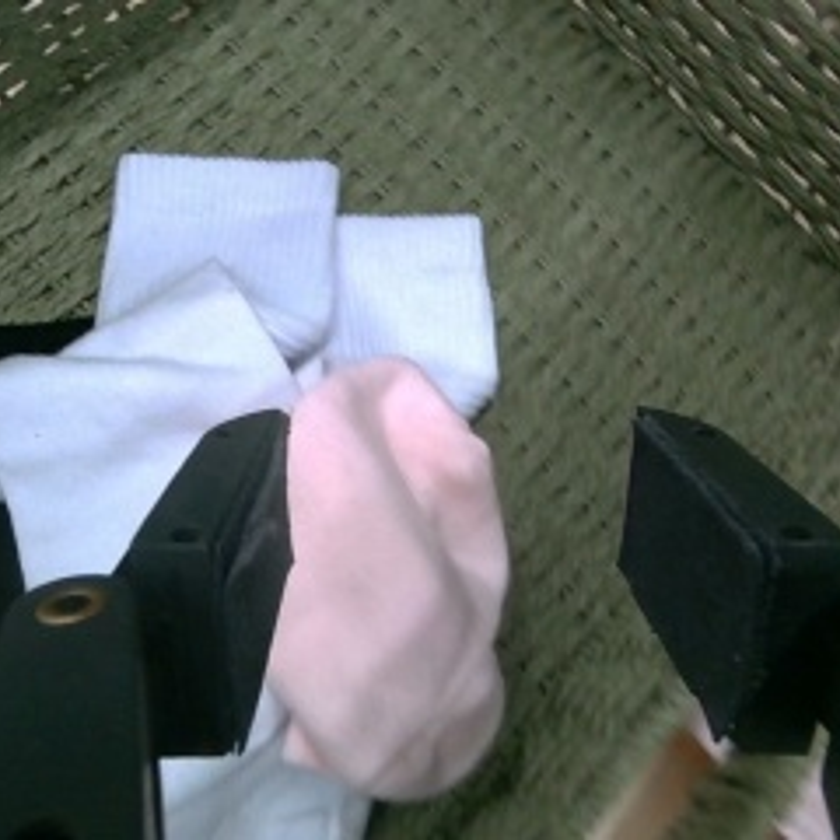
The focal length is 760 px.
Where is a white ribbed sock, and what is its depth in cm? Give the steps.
Position in the image: (414, 309)
Edge pixels: (337, 316), (491, 316)
Size in pixels = 491 - 337 = 154 px
Actual size ≈ 5.0 cm
Distance from the camera = focal length × actual size / size in pixels = 760 × 5.0 / 154 = 24.7 cm
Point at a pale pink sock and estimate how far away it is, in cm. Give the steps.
Position in the image: (386, 684)
Edge pixels: (383, 795), (395, 362)
Size in pixels = √((395 - 383)² + (795 - 362)²) = 433 px
Actual size ≈ 10.8 cm
Distance from the camera = focal length × actual size / size in pixels = 760 × 10.8 / 433 = 19.0 cm
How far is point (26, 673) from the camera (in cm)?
6.0
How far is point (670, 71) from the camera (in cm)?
27.4
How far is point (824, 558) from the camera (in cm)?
7.0
